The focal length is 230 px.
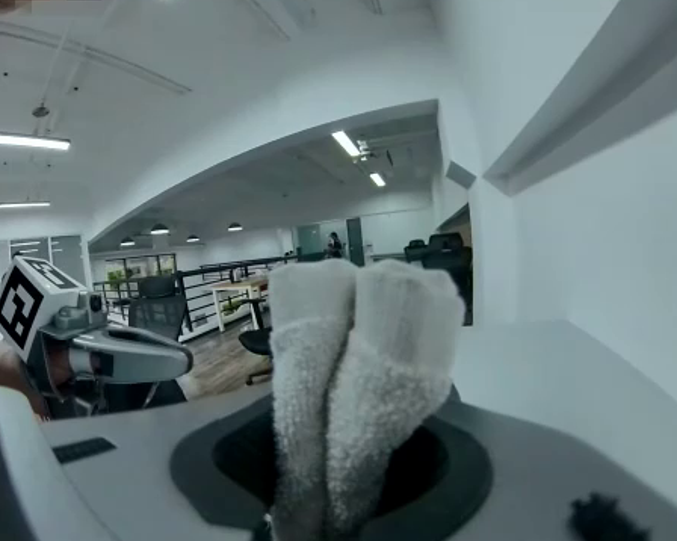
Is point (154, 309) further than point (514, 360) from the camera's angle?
Yes

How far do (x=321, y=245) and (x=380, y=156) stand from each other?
8.885ft

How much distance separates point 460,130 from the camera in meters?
1.28

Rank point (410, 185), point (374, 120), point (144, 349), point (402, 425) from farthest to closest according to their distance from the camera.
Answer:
point (410, 185) → point (374, 120) → point (144, 349) → point (402, 425)

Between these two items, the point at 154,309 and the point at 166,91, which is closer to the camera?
the point at 154,309

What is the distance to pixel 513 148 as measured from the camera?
81.0cm

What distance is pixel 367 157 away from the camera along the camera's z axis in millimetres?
4085

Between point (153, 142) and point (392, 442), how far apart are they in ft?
14.04

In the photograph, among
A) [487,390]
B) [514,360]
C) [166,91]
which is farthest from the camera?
[166,91]

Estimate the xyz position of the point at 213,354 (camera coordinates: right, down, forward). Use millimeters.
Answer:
(-1605, 1085, 2627)

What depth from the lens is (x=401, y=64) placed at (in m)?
1.41

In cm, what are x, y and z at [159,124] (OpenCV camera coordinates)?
(-265.5, -216.4, 250.6)

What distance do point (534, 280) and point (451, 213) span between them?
235.8 cm

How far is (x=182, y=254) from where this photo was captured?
619.3 centimetres

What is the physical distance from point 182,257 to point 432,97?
737.6 cm

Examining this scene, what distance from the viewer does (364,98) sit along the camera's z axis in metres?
1.55

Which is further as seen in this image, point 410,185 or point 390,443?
point 410,185

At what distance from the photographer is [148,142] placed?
8.667ft

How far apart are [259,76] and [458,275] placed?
2.92 metres

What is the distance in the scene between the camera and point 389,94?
148.6 cm

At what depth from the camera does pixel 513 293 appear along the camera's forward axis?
1.25 m

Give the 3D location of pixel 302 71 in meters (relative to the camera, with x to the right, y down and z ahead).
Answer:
(-0.329, -1.854, 1.709)

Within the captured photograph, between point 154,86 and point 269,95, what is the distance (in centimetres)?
215.2
